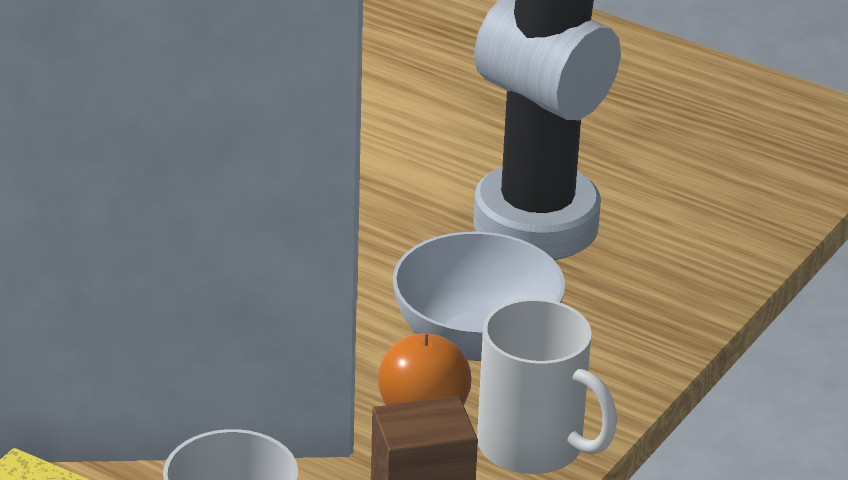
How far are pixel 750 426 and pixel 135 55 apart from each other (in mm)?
1794

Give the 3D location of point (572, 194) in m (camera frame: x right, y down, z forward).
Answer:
(0.120, -0.037, 2.064)

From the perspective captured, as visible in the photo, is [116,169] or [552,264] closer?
[116,169]

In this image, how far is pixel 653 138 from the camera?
7.277 ft

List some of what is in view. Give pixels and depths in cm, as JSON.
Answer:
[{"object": "bowl", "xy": [470, 283], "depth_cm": 200.5}]

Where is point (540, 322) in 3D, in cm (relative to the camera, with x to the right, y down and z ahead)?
(8.5, 6.0, 185.6)

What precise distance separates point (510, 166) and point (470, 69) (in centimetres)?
27.6

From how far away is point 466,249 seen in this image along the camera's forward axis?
6.567 ft

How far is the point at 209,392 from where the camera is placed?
1.81 m

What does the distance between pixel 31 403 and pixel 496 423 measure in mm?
330

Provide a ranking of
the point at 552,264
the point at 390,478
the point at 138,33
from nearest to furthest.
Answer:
the point at 138,33 < the point at 390,478 < the point at 552,264

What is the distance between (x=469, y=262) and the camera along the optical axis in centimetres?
200.4

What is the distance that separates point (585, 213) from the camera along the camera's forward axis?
205.7 centimetres

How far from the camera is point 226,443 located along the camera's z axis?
172.1 centimetres

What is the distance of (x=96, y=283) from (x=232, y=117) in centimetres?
16.3

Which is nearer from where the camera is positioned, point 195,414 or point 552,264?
point 195,414

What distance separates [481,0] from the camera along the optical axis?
7.901 feet

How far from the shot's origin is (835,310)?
138.29 inches
